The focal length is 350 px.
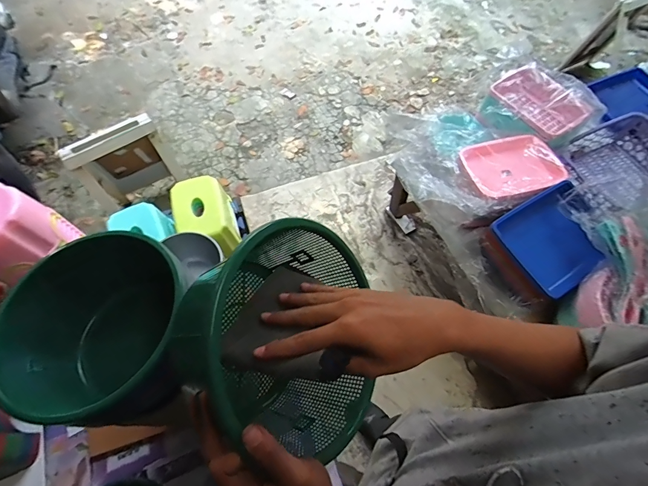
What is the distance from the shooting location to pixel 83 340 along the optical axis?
1.811 ft

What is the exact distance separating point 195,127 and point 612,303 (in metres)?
2.01

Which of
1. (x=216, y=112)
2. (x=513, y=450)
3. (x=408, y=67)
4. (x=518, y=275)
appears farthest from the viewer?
(x=408, y=67)

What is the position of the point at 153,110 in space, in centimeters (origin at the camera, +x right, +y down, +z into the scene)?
(-99.8, -77.2, 203.3)

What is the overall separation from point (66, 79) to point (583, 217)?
8.812 feet

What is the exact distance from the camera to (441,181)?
1.13m

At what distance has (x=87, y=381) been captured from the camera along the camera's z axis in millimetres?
547

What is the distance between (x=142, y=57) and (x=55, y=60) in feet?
1.66

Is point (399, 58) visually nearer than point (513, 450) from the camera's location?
No

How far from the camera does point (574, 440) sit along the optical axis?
28.1cm

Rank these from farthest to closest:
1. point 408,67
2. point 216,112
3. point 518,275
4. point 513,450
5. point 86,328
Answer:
point 408,67 > point 216,112 > point 518,275 > point 86,328 > point 513,450

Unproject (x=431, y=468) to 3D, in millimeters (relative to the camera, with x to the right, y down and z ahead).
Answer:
(128, 269, 416)

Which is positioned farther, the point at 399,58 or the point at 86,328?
the point at 399,58

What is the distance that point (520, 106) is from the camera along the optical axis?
116.3 centimetres

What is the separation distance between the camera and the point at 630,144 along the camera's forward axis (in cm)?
132.6

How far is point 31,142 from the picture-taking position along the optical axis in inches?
76.40

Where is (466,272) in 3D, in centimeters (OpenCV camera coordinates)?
(47.7, 10.0, 116.5)

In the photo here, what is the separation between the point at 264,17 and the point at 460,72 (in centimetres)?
136.4

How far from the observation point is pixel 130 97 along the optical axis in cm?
206.5

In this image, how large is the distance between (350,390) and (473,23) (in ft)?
8.82

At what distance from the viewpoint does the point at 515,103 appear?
1171 millimetres

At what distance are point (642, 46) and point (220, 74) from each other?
2.46 metres
